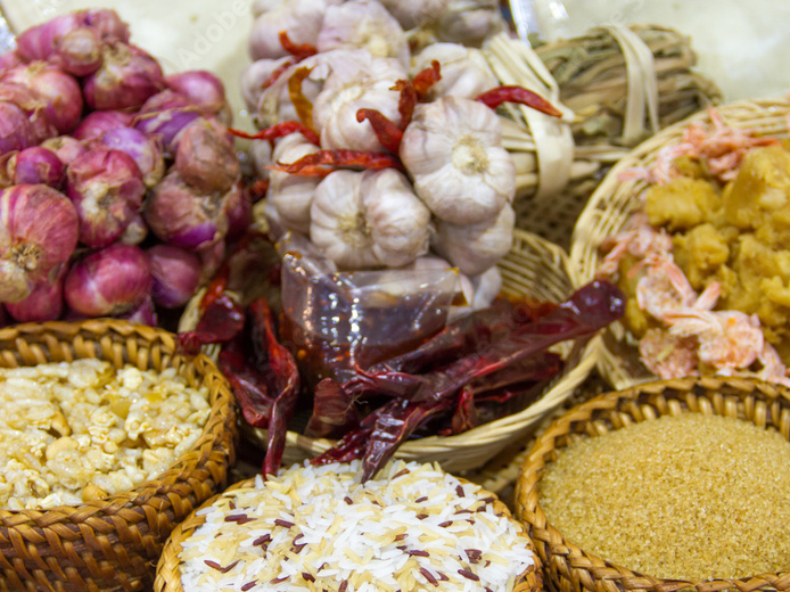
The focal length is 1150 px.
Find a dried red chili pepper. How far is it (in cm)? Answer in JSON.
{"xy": [263, 380], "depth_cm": 44.4}
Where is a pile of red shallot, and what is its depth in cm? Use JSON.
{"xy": [63, 185], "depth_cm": 43.1}
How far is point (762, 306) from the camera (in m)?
0.437
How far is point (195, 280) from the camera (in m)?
0.469
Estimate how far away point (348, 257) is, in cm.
43.2
